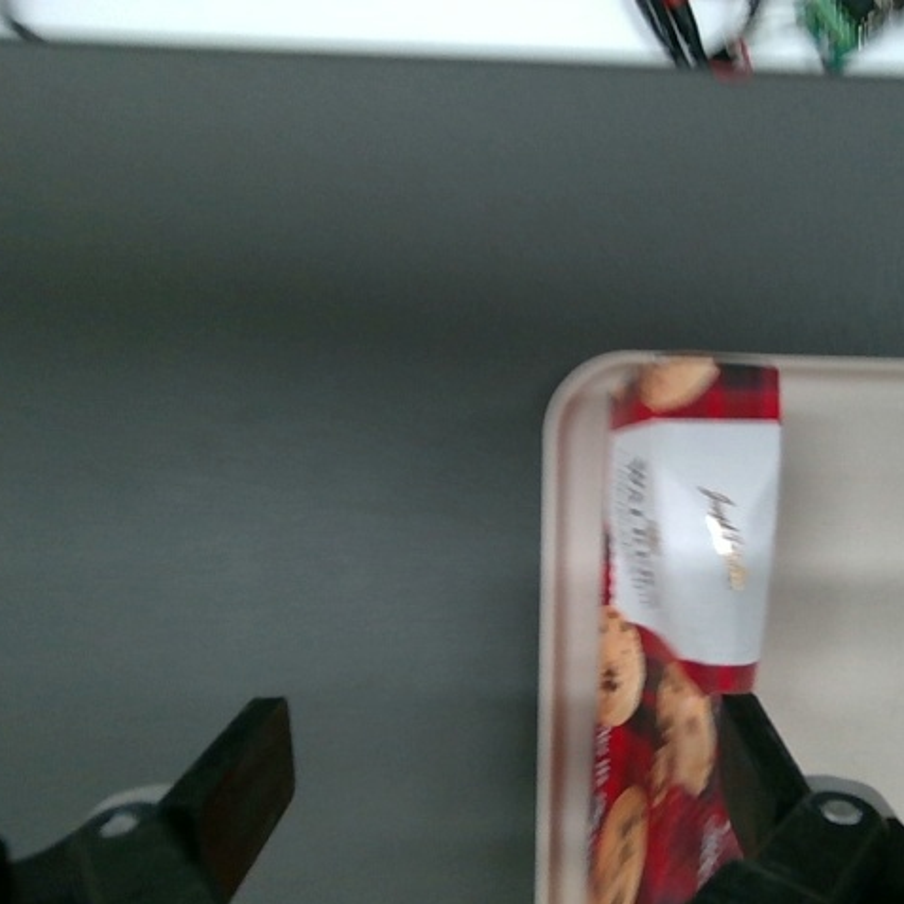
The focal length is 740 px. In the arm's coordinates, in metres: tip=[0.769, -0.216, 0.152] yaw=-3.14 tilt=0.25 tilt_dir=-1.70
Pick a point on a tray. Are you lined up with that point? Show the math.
Tray: at (568, 625)
Where the gripper would land: (511, 619)
Error right in the picture ≈ 0.023 m
Error up in the picture ≈ -0.003 m
Picture right, in the arm's axes = (cos(yaw), sin(yaw)) = (cos(-3.14), sin(-3.14)) = (-1.000, -0.002)
Picture up, in the arm's axes = (-sin(yaw), cos(yaw)) = (0.002, -1.000)
Move = error right × picture right + error up × picture up = 0.023 × (-1.000, -0.002) + (-0.003) × (0.002, -1.000) = (-0.023, 0.003) m
New position = tip + move = (0.769, -0.216) + (-0.023, 0.003) = (0.746, -0.213) m
Length of the move = √((-0.023)² + 0.003²) = 0.023 m
Lined up (within 0.02 m)? 0.023 ≥ 0.02, so no
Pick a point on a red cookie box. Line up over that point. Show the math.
Red cookie box: at (691, 549)
Where the gripper would land: (511, 619)
Error right in the picture ≈ 0.053 m
Error up in the picture ≈ 0.031 m
Picture right, in the arm's axes = (cos(yaw), sin(yaw)) = (cos(-3.14), sin(-3.14)) = (-1.000, -0.002)
Picture up, in the arm's axes = (-sin(yaw), cos(yaw)) = (0.002, -1.000)
Move = error right × picture right + error up × picture up = 0.053 × (-1.000, -0.002) + 0.031 × (0.002, -1.000) = (-0.053, -0.031) m
New position = tip + move = (0.769, -0.216) + (-0.053, -0.031) = (0.716, -0.247) m
Length of the move = √((-0.053)² + (-0.031)²) = 0.061 m
Lined up before the move (within 0.02 m)? 0.061 ≥ 0.02, so no
